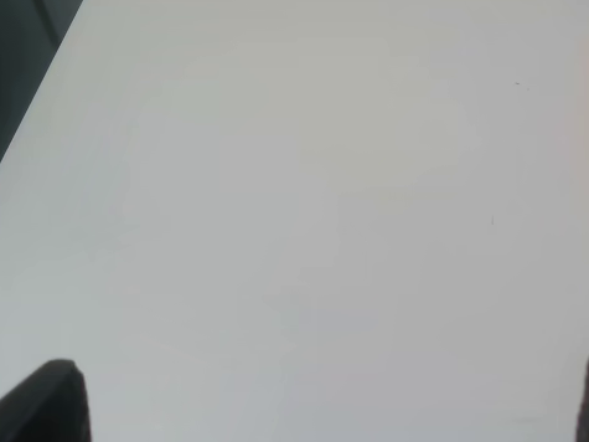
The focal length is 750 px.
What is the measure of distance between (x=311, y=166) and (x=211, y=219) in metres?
0.075

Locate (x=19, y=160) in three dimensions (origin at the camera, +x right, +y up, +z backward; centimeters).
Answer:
(-18.4, 4.0, -50.6)

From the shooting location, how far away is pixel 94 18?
1.963 ft

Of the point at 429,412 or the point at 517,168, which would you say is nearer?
the point at 429,412

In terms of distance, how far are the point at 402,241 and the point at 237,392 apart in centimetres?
13.4

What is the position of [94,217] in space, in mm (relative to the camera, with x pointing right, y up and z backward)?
(-125, 2, -475)

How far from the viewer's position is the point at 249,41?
574 mm

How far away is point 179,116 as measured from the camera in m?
0.527

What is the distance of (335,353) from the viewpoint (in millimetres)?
411

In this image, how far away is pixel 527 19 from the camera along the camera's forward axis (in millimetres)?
575

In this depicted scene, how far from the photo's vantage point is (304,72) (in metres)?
0.550

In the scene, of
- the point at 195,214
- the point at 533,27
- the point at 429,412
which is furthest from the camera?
the point at 533,27

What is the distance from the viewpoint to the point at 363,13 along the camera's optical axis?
23.20 inches

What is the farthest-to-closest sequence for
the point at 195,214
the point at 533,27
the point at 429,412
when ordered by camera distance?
the point at 533,27 → the point at 195,214 → the point at 429,412

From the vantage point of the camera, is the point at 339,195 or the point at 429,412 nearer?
the point at 429,412

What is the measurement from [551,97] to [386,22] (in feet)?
0.456

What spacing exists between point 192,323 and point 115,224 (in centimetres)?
8.9

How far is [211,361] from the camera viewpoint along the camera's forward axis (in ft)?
1.348

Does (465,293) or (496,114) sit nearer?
(465,293)

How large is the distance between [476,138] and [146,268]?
231 mm

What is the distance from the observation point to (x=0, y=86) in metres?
1.016

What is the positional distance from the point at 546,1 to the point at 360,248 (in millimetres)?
280

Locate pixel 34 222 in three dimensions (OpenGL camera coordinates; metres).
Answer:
(-0.162, -0.001, -0.474)
